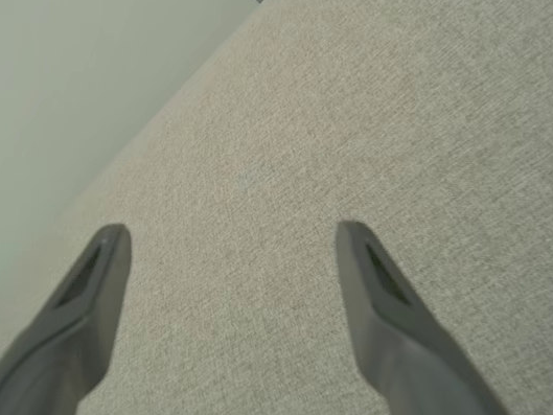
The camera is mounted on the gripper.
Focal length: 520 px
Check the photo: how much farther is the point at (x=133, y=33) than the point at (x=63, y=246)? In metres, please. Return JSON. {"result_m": 0.260}
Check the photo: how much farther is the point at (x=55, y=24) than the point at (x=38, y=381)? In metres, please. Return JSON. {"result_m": 0.650}
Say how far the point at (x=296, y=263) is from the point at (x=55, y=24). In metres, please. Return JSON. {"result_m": 0.656}
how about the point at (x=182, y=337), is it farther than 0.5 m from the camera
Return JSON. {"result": false}
